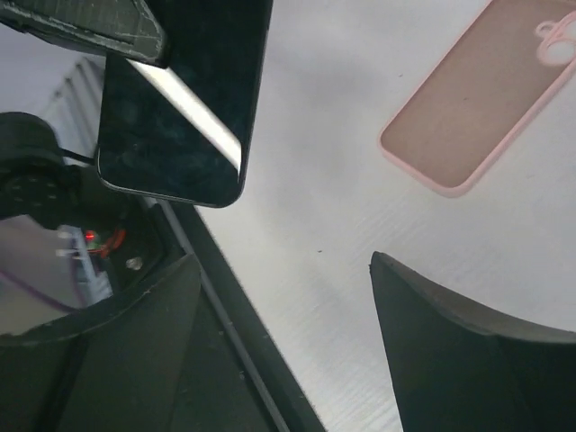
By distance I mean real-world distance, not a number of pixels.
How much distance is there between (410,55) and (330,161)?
10.5 cm

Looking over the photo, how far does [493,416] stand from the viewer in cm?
6.6

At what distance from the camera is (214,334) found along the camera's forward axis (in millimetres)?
299

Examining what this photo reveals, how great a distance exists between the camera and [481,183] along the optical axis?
0.758 feet

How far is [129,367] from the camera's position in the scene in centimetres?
8.4

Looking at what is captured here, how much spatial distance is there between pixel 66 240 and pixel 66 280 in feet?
0.169

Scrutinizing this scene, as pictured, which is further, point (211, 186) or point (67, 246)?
point (67, 246)

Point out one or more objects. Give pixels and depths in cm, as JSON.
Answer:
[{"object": "phone", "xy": [180, 100], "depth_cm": 15.2}, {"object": "case", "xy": [481, 100], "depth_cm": 24.3}]

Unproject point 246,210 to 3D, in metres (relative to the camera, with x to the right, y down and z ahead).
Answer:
(-0.039, -0.010, 0.320)

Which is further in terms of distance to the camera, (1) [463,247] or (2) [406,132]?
(2) [406,132]

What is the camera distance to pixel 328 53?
31.9 cm

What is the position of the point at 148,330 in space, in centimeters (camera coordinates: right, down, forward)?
(-3.8, 3.0, 9.4)

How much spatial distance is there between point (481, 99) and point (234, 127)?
0.187 m

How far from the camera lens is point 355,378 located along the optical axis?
0.239 meters

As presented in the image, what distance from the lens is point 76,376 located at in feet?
0.208

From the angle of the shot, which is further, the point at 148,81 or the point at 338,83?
the point at 338,83

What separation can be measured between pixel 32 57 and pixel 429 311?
659mm

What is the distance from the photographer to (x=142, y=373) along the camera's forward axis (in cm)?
9.1
